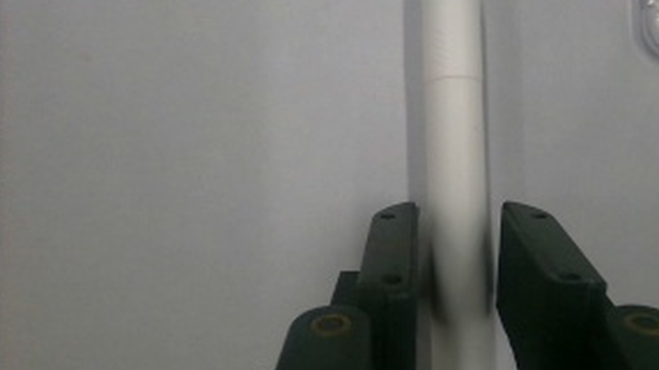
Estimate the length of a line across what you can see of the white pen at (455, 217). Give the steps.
Physical size ≈ 1.3 cm
Edge pixels: (429, 218), (489, 216)
Size in the image = sqrt((489 - 429)^2 + (218 - 216)^2) = 60 px
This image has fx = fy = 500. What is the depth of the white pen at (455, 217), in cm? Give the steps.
Depth = focal length * physical size / size in the image = 500 * 1.3 / 60 = 10.8 cm
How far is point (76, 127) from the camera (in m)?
0.111
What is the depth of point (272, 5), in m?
0.114
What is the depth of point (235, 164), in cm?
11.3
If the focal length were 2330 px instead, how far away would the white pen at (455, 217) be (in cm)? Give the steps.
Depth = focal length * physical size / size in the image = 2330 * 1.3 / 60 = 50.5 cm
